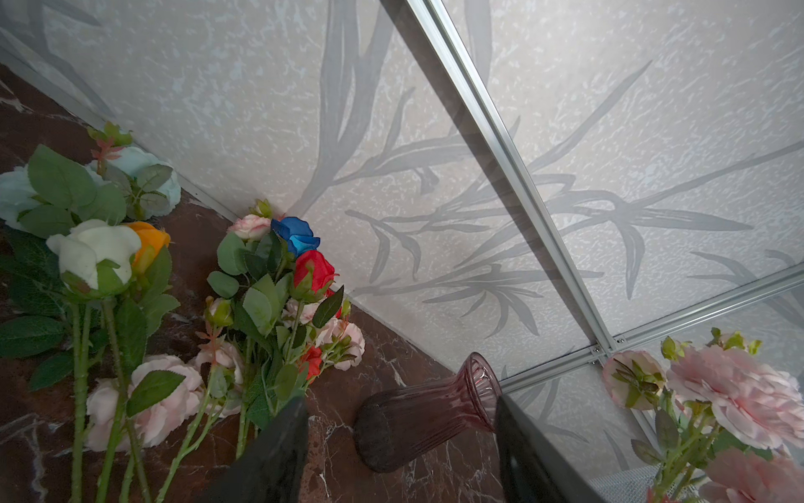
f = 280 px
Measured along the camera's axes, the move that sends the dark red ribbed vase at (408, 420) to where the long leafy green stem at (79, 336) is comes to 28 centimeters left, 16 centimeters up and 16 centimeters back.
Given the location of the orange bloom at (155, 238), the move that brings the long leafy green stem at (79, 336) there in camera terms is 1 centimeter right, 8 centimeters up and 6 centimeters forward.
